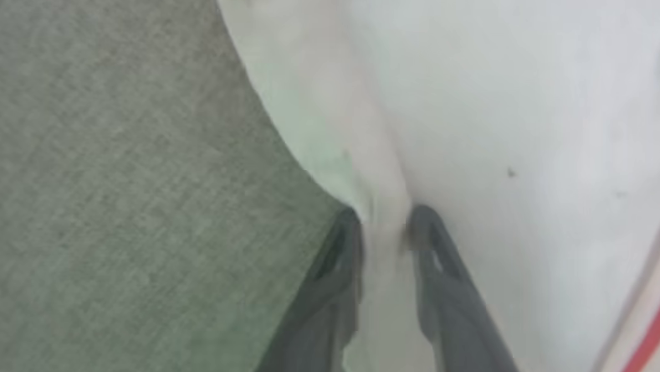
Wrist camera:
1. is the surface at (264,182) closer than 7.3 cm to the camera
no
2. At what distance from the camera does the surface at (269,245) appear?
9.9 cm
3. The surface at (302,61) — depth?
9.2 cm
